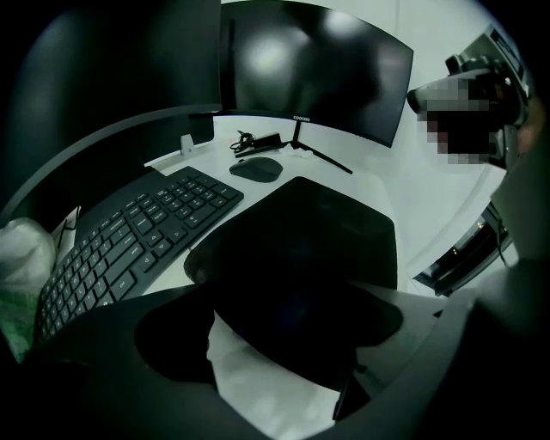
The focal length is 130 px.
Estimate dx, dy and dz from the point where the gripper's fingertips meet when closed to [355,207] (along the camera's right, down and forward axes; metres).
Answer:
(0.125, -0.073, 0.086)

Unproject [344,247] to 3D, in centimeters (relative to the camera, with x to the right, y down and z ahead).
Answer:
(7.7, 3.2, 13.4)

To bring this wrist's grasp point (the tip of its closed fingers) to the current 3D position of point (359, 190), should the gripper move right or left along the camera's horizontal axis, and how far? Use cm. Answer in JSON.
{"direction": "right", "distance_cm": 18.2}

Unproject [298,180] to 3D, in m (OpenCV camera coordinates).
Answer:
(0.044, -0.076, 0.243)

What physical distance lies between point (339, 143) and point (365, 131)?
12.1 centimetres

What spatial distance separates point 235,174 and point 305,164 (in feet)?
0.61

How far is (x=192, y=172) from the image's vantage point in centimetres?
18.1

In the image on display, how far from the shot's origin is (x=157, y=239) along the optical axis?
0.10m

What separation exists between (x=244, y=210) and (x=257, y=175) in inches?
3.90

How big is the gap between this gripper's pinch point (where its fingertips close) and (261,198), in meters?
0.12

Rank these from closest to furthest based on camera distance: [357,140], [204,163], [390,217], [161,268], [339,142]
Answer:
[161,268], [390,217], [204,163], [357,140], [339,142]

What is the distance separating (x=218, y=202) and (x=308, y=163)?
269 mm

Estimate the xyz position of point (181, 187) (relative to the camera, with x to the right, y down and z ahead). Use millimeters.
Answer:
(-129, -43, 152)

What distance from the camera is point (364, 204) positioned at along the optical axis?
206mm

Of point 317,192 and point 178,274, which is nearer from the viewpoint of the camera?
point 178,274

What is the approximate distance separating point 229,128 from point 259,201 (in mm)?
517

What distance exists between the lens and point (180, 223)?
0.12m

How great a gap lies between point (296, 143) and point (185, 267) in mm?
448

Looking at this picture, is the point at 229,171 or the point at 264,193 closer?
the point at 264,193

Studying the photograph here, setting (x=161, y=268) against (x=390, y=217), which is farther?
(x=390, y=217)

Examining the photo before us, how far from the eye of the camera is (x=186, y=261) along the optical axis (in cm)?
10.2

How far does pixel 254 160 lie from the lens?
0.24 meters

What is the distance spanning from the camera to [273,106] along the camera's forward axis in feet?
0.90

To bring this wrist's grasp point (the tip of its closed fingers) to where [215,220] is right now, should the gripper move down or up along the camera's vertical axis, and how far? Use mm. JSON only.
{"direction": "up", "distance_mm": 52}

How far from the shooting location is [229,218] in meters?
0.15

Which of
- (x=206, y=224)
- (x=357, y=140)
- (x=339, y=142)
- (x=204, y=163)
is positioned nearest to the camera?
(x=206, y=224)

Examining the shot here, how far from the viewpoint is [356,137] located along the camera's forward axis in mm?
360
